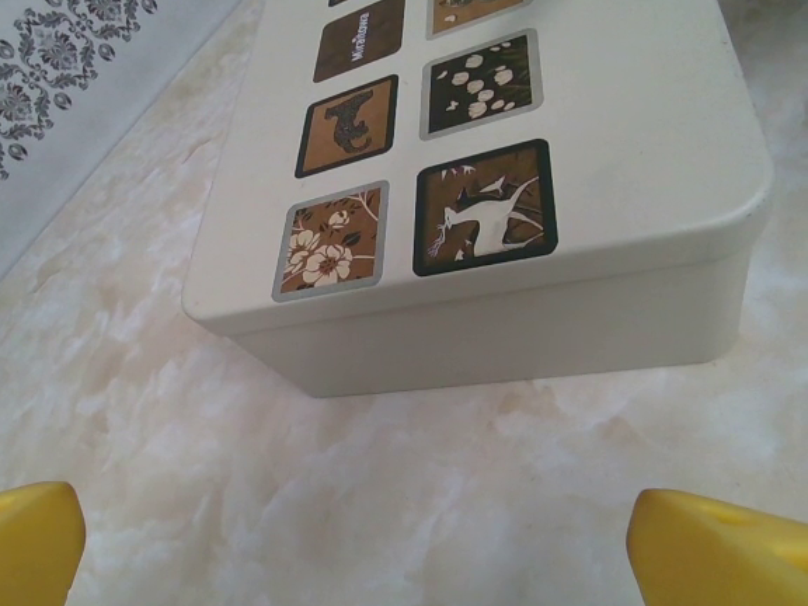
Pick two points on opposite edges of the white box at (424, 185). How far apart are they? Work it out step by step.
Actual span ~ 18.2 cm
Edges: (212, 185), (772, 185)
Span in the image = 772 - 212 = 560 px
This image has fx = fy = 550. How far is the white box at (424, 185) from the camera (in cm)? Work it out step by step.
Depth = focal length * actual span / span in the image = 550 * 18.2 / 560 = 17.9 cm
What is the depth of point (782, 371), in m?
0.17
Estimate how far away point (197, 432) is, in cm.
28.0
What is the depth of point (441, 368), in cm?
20.9
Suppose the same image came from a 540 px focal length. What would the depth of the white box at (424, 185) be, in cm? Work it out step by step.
Depth = focal length * actual span / span in the image = 540 * 18.2 / 560 = 17.6 cm
